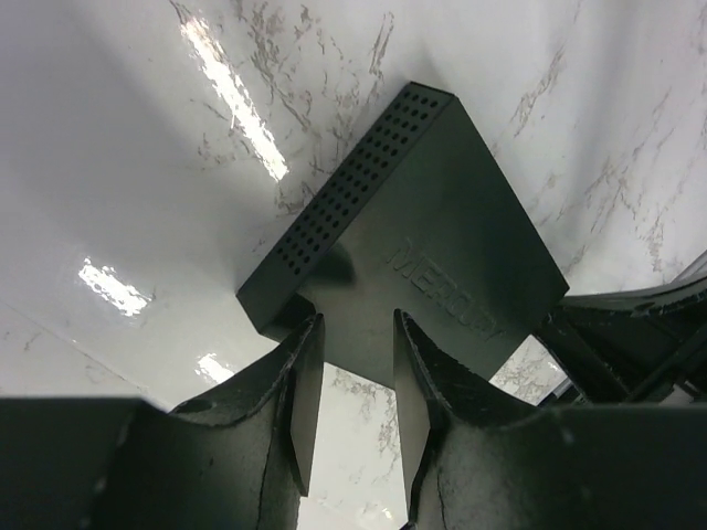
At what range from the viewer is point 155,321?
0.15 m

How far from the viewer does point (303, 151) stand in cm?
14.5

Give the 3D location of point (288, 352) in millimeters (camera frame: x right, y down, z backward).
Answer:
(-17, 21, -104)

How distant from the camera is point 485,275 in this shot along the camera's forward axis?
7.56 inches

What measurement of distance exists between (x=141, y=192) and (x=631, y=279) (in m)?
0.38

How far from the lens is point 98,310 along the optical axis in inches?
5.29

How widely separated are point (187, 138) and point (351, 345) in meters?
0.09

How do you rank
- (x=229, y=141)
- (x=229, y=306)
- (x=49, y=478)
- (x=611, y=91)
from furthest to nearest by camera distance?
(x=611, y=91)
(x=229, y=306)
(x=229, y=141)
(x=49, y=478)

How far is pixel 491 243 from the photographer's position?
0.18 meters

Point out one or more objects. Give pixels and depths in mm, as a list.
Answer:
- switch (442, 248): 168 mm

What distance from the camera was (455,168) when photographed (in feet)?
0.49

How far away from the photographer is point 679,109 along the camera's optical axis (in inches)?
10.42

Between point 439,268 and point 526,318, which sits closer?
point 439,268

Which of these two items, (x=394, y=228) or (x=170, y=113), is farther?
(x=394, y=228)

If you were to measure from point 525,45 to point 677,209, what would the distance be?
253 millimetres

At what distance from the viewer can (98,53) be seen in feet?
0.34

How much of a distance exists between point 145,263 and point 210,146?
0.138 ft

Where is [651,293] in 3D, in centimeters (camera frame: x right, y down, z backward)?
(14.8, 1.3, -21.8)
